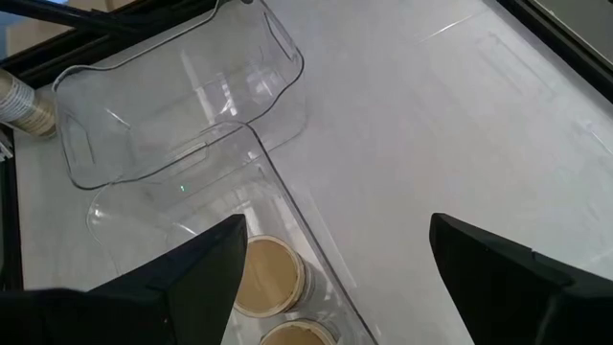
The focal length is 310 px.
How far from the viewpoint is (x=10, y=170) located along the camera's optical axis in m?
0.445

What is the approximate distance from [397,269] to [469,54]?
301 mm

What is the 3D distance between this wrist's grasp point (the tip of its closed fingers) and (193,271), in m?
0.055

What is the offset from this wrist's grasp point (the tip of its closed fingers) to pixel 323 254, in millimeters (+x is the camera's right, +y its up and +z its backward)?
(3, -69, -231)

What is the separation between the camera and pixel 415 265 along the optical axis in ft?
1.060

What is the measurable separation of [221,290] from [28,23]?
713mm

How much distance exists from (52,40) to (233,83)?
0.326 m

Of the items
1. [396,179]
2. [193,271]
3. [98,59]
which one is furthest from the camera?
[98,59]

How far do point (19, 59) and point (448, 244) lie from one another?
68.4cm

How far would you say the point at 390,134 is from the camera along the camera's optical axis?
38.4 centimetres

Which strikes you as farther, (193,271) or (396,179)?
(396,179)

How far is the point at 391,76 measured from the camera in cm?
41.6

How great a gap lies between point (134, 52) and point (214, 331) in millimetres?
551

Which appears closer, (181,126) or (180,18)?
(181,126)

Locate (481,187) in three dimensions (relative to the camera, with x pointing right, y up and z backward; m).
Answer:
(0.191, -0.015, -0.345)

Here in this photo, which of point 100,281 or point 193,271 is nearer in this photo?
point 193,271

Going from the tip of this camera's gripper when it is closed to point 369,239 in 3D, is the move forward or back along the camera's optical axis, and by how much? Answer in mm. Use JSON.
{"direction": "forward", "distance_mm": 231}

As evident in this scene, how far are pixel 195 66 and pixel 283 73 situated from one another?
141 millimetres

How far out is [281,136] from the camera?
40.3 centimetres

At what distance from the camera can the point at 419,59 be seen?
42.1 centimetres

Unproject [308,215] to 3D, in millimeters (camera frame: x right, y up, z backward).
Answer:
(-2, -47, -359)

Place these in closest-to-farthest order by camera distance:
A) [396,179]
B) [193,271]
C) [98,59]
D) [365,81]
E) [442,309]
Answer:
[193,271], [442,309], [396,179], [365,81], [98,59]

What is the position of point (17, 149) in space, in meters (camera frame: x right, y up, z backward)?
(-0.438, 0.038, -0.459)

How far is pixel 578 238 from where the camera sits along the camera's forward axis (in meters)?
0.312

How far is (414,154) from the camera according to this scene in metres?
0.370

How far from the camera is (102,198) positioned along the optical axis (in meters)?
0.406

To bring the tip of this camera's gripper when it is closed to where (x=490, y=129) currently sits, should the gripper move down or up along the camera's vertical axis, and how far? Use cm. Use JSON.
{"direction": "up", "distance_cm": 7.1}
